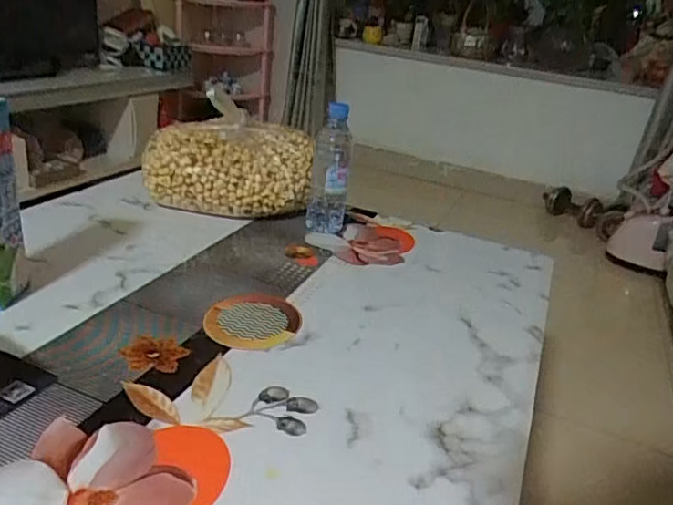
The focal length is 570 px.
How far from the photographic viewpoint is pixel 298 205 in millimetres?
1026

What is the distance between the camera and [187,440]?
0.511m

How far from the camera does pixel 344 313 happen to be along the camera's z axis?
749mm

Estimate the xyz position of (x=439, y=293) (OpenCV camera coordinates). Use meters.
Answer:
(0.150, 0.061, 0.843)

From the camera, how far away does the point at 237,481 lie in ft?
1.549

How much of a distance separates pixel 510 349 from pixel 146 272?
49.8cm

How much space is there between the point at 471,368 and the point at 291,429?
0.794 feet

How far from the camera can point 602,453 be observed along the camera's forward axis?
4.142 ft

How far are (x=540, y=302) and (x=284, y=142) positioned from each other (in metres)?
0.513

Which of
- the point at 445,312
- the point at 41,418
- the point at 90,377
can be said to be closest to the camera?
the point at 41,418

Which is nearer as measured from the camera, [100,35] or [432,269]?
[432,269]

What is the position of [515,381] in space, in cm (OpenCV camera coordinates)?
(20.7, 14.9, 66.4)

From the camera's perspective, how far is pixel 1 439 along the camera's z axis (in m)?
0.489

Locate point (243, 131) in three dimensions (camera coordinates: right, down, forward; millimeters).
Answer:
(-165, -213, 1015)

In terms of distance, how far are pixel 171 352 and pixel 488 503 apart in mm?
358

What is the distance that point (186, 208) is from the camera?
3.282 feet

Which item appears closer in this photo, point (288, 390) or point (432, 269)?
point (288, 390)

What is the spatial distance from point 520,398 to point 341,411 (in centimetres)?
20.7

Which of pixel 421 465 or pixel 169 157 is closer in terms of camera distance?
pixel 421 465

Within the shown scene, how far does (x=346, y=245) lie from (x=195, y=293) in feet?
0.983

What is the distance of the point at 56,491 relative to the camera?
0.446 m

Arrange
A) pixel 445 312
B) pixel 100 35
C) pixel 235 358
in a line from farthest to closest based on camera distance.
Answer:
pixel 100 35, pixel 445 312, pixel 235 358

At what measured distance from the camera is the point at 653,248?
7.806 feet
